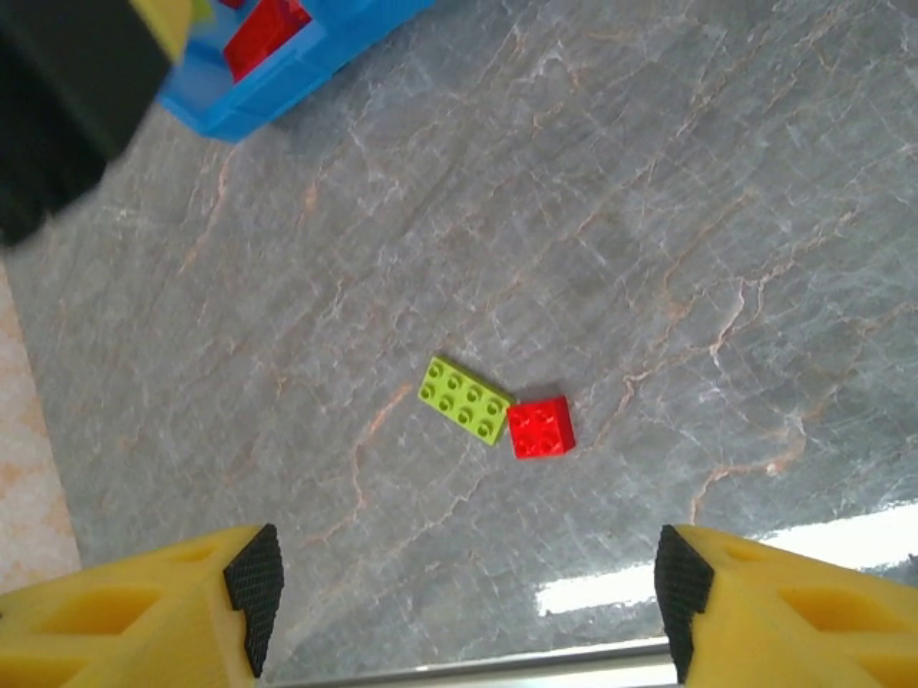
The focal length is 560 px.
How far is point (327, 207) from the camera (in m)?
0.43
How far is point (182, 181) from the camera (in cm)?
52.0
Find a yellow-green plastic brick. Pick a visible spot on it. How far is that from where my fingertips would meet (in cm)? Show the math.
Where the fingertips would meet: pixel (467, 550), depth ≈ 9.3 cm
Yellow-green plastic brick: pixel (474, 404), depth ≈ 35.8 cm
Ahead = object depth - fingertip depth = 35.8 - 9.3 = 26.5 cm
Right of the fingertips ≈ 0.5 cm
Down from the fingertips ≈ 0.7 cm
Total distance = √(ahead² + right² + down²) = √(26.5² + 0.5² + 0.7²) = 26.5 cm
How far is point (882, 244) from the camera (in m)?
0.25
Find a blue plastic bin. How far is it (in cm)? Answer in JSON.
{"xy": [221, 108], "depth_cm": 39.8}
